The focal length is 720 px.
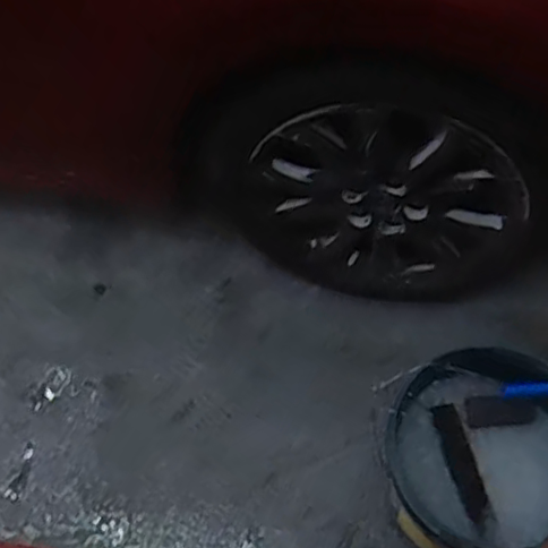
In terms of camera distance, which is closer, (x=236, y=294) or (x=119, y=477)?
(x=119, y=477)

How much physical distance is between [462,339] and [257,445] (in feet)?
1.60

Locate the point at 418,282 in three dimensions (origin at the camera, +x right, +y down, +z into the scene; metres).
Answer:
(0.306, 0.018, 1.510)

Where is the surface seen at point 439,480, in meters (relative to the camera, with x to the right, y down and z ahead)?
(0.252, 0.314, 1.065)

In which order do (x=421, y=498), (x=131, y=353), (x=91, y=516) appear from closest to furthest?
(x=421, y=498) < (x=91, y=516) < (x=131, y=353)

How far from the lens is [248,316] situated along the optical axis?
1638 mm

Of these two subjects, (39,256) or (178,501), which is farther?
(39,256)

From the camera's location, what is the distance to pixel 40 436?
57.05 inches

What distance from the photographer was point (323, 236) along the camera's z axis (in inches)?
58.43

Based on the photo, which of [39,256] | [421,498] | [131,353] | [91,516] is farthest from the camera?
[39,256]

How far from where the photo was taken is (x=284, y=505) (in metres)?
1.28

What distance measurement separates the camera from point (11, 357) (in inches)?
62.03

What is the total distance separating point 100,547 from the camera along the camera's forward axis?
1303mm

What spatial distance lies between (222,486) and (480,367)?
588 millimetres

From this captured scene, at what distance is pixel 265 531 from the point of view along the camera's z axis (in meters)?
1.25

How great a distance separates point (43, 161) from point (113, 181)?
0.589ft

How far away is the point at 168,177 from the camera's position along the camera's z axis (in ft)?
5.08

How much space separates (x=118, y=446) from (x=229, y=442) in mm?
221

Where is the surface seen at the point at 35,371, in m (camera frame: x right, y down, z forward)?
(-0.510, 0.211, 1.542)

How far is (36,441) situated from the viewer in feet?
4.74

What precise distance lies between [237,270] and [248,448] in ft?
1.43

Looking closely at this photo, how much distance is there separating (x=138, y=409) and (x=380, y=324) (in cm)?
55.0
